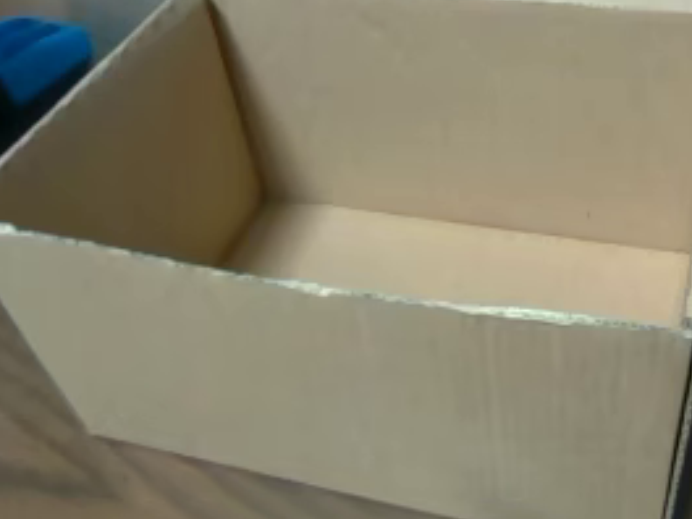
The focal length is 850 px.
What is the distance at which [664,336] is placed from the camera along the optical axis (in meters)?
0.16

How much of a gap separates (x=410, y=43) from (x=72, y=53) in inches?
10.17

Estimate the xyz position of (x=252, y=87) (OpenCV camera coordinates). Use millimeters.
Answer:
(-34, -65, 334)

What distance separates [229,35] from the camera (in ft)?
1.06

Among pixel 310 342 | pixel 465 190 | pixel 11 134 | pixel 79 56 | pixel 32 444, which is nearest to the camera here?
pixel 310 342

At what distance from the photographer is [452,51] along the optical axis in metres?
0.28

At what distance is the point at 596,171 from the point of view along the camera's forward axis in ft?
0.97

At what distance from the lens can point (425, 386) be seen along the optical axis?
204 millimetres

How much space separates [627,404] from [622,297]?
0.12 metres

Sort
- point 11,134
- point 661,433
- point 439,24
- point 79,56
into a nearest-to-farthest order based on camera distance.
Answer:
point 661,433, point 439,24, point 11,134, point 79,56

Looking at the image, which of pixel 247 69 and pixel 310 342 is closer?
pixel 310 342

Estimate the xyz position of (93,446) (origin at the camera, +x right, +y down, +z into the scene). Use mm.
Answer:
(-83, 63, 293)

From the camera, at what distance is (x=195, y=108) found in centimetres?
32.1

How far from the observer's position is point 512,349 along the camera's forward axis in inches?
7.14

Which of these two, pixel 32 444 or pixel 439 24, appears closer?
pixel 439 24

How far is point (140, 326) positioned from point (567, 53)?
15.4 cm

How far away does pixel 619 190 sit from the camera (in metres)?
0.30

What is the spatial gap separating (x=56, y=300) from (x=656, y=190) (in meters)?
0.20

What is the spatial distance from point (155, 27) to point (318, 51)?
0.177 feet

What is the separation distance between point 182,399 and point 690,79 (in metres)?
0.18

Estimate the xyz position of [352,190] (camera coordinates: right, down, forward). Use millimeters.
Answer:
(4, -27, 344)

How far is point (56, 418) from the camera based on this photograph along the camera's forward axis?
1.001ft

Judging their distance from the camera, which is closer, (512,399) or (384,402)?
(512,399)
